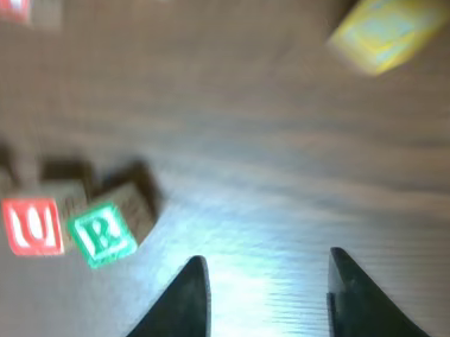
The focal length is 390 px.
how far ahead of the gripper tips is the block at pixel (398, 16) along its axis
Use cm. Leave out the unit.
10.5
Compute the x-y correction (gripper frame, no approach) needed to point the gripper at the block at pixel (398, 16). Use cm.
right 6.1; up 5.2
